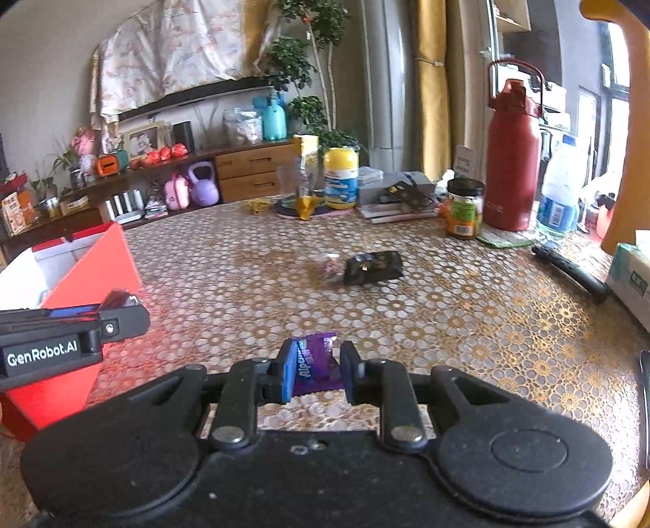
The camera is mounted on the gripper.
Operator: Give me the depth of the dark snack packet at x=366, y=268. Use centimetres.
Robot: Roughly 34.3 cm.
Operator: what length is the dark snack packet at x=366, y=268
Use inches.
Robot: I'd say 2.6 in.
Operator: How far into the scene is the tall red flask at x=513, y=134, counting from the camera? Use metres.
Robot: Its depth is about 0.375 m.
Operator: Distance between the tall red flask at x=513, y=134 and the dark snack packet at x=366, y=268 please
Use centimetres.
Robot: approx 33.8 cm
